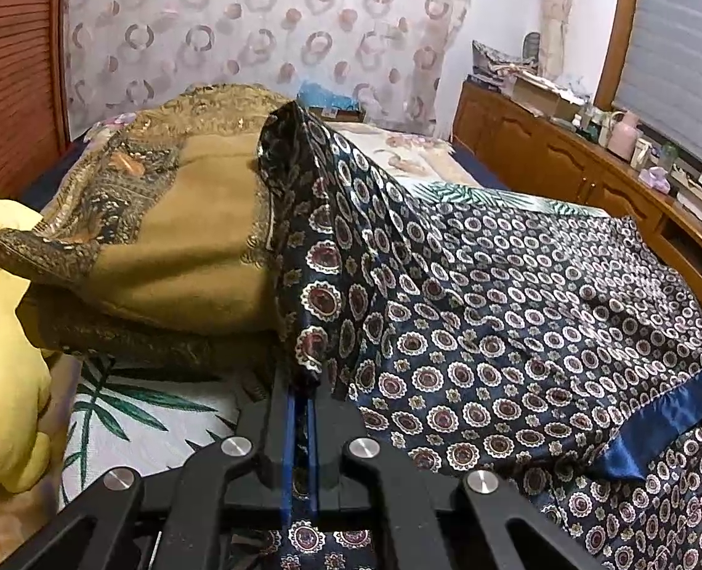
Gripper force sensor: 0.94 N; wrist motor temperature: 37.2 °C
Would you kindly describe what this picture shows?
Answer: A black gripper is holding a dark patterned satiny fabric on a bed, next to a folded golden-brown blanket, with a wooden cabinet and a curtain in the background.
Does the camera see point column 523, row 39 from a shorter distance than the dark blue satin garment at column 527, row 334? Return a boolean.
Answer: false
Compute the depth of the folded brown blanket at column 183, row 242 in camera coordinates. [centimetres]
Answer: 14.6
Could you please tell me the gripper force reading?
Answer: 0.94 N
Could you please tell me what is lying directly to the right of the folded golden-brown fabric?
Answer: A dark, shiny fabric with a round medallion pattern is lying to its right.
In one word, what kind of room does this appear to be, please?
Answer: Bedroom
